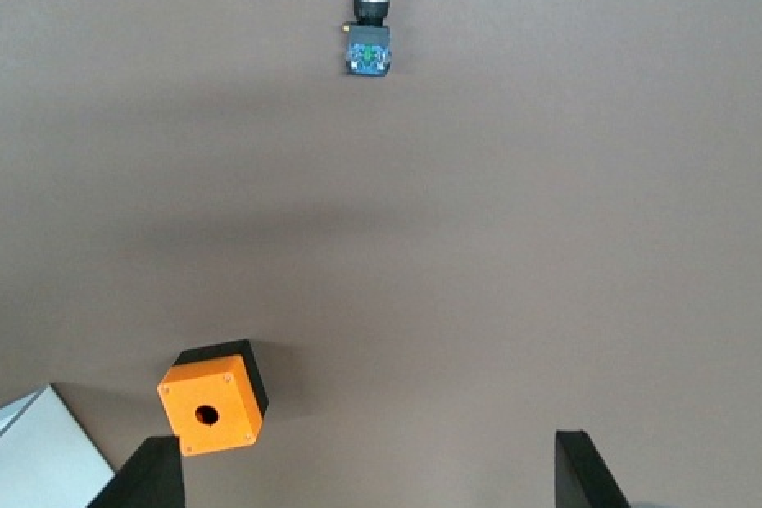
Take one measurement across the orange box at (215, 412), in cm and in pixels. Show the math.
Real span ≈ 9.8 cm
Edge pixels: (203, 347), (223, 450)
Span in the image = √((223 − 203)² + (450 − 347)²) = 105 px
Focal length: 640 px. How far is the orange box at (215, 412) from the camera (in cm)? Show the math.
Distance = focal length × real span ÷ span in the image = 640 × 9.8 ÷ 105 = 59.7 cm
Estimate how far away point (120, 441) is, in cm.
65.2
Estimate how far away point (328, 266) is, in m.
0.597
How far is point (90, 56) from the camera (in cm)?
54.1
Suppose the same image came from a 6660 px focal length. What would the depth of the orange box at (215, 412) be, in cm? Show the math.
Distance = focal length × real span ÷ span in the image = 6660 × 9.8 ÷ 105 = 621.6 cm
